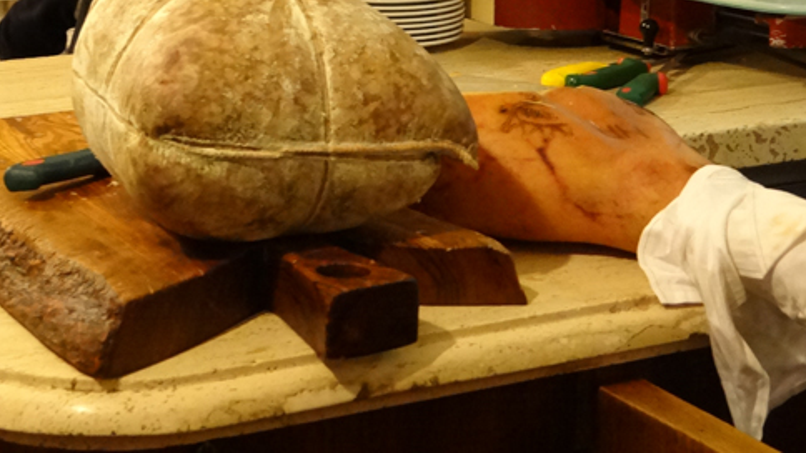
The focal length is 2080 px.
Operator: Work out how far the wooden block located at [69, 247] is from the camera's viewpoint. Answer in m. Answer in a sentence.
Robot: In camera coordinates, the wooden block located at [69, 247] has a depth of 1.58 m.
